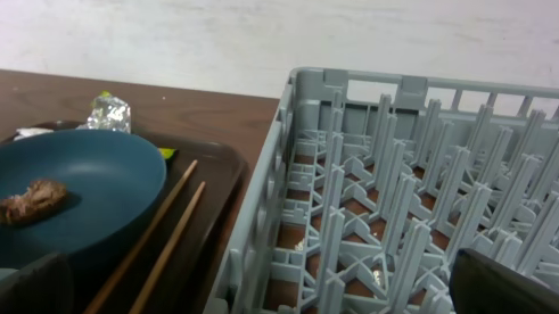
Of the spot at pixel (465, 221) and the spot at pixel (386, 113), the camera is closer to the spot at pixel (465, 221).
Looking through the camera, the spot at pixel (34, 47) is about 65.1cm away.
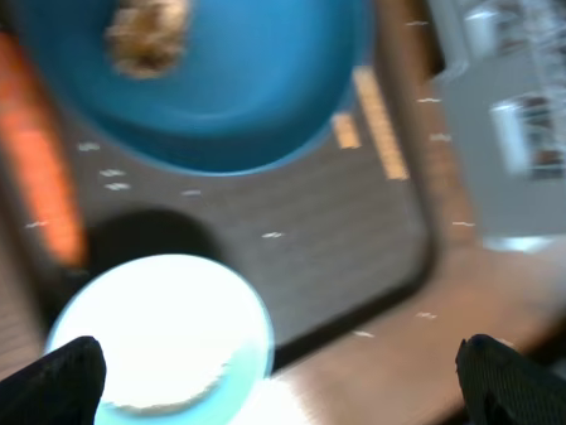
Of the spot at pixel (270, 183) and the spot at pixel (165, 13), the camera is closer to the spot at pixel (165, 13).
Looking through the camera, the spot at pixel (473, 145) is about 34.1cm away.
